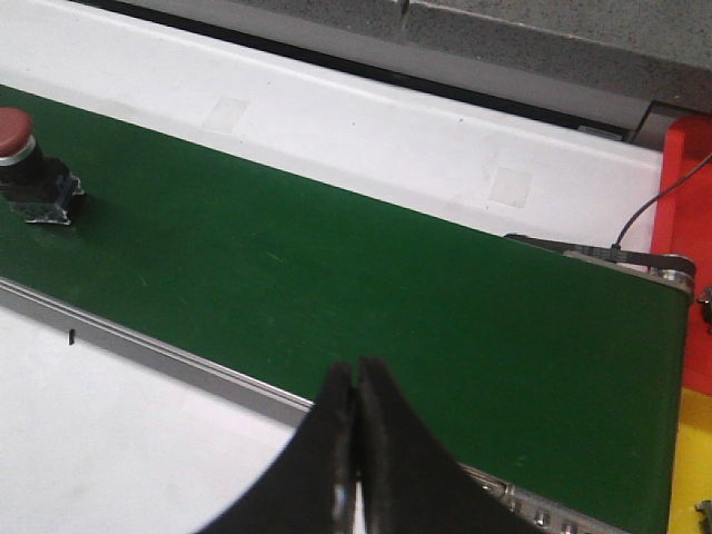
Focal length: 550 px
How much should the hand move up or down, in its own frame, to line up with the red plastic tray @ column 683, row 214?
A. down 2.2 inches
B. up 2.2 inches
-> A.
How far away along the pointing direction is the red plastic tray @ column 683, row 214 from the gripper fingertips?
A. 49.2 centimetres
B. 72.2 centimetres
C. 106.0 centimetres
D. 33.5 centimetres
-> D.
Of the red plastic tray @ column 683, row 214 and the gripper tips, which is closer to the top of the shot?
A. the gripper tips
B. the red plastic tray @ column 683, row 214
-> B.
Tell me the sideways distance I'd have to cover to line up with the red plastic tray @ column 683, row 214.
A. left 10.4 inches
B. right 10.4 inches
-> B.
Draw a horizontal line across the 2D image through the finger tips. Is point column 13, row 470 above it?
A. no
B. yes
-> A.
